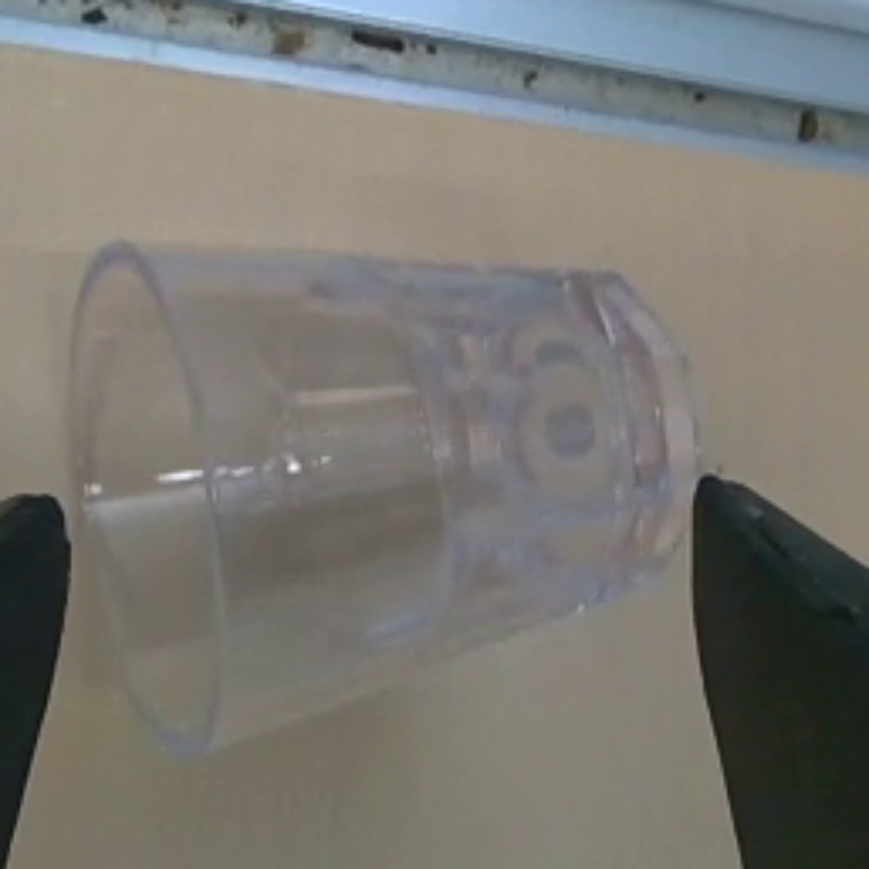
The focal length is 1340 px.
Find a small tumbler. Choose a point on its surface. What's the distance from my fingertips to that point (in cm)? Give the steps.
Where the fingertips would meet: pixel (376, 517), depth ≈ 14.9 cm
Small tumbler: pixel (360, 471), depth ≈ 19.0 cm
Ahead = object depth - fingertip depth = 19.0 - 14.9 = 4.1 cm
Right of the fingertips ≈ -0.4 cm
Down from the fingertips ≈ -0.1 cm
Distance = √(ahead² + right² + down²) = √(4.1² + (-0.4)² + (-0.1)²) = 4.1 cm
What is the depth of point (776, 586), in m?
0.11
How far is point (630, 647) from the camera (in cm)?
22.6
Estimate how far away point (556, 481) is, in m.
0.20
